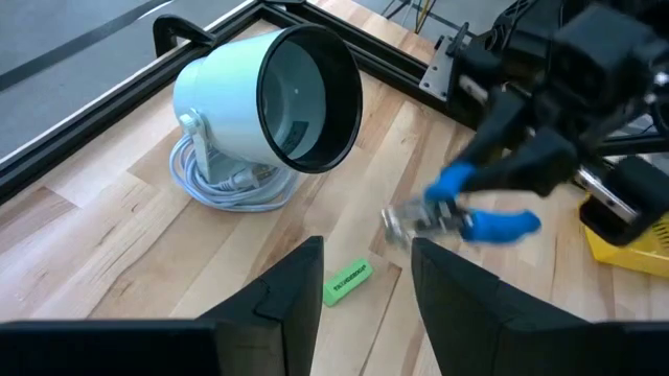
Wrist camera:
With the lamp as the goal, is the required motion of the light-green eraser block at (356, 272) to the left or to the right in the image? Left
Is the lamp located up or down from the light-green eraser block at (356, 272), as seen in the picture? Up
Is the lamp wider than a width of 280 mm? No
